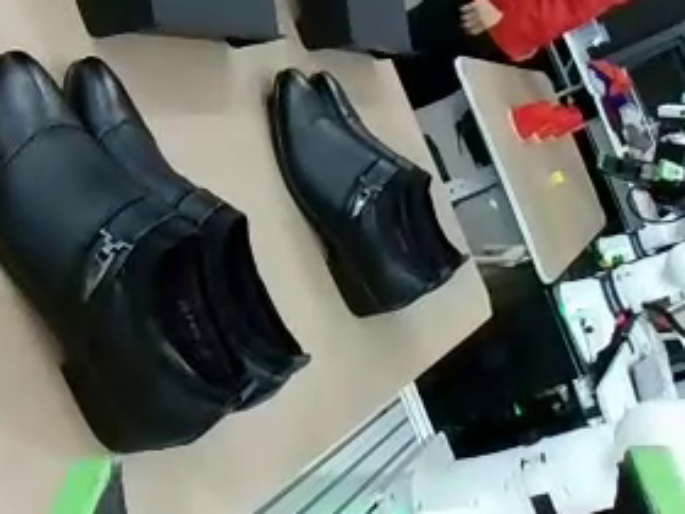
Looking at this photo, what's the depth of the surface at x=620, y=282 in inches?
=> Estimated at 87.3 in.
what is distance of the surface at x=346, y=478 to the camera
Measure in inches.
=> Depth: 41.1 in.
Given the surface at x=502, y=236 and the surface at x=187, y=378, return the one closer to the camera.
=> Closer: the surface at x=187, y=378
